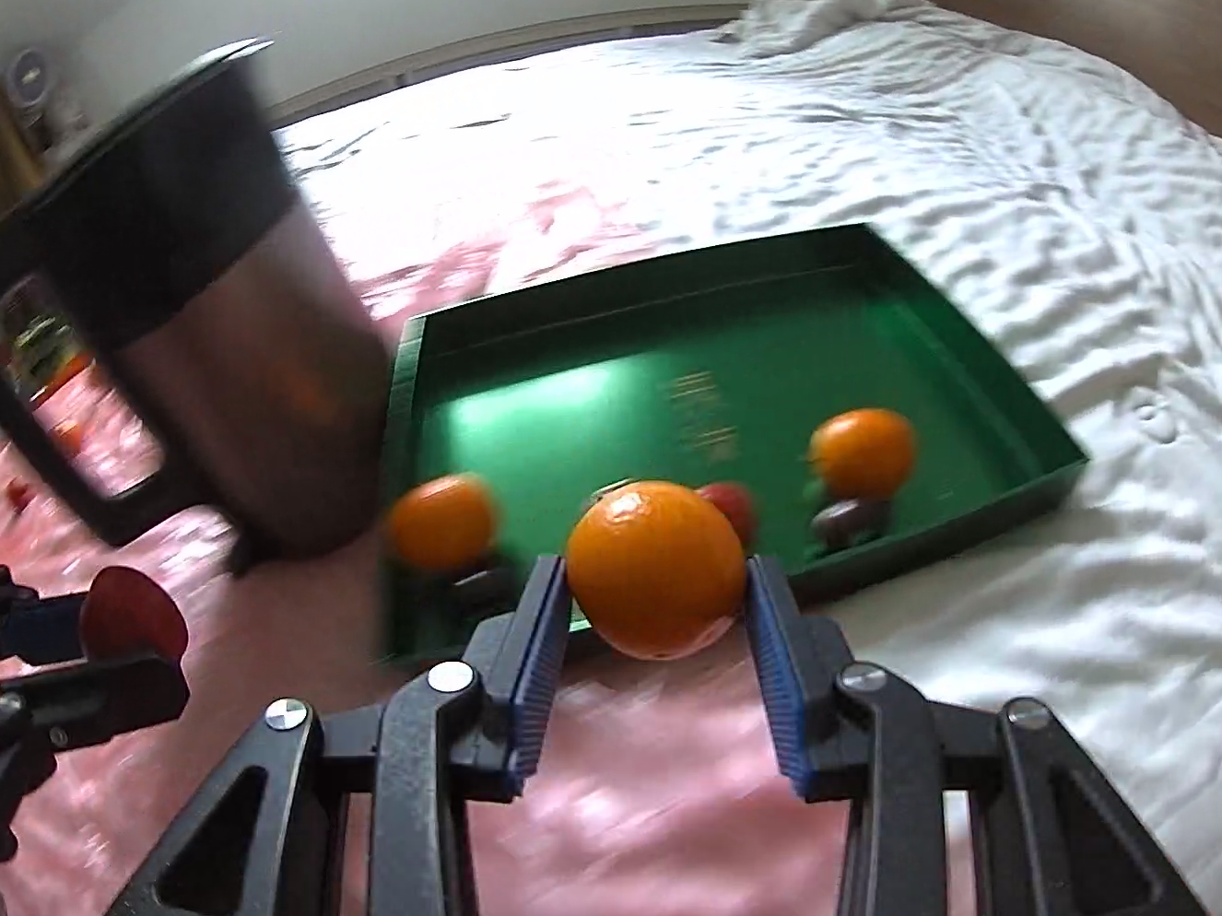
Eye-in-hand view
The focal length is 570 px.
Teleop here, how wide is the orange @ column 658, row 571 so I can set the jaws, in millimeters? approximately 35 mm
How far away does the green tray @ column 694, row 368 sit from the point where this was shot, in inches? approximately 12.1 in
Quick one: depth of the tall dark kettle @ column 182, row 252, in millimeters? approximately 145 mm
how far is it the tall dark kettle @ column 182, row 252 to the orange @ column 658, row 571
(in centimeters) approximately 19.9 cm
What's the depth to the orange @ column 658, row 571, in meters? approximately 0.104 m
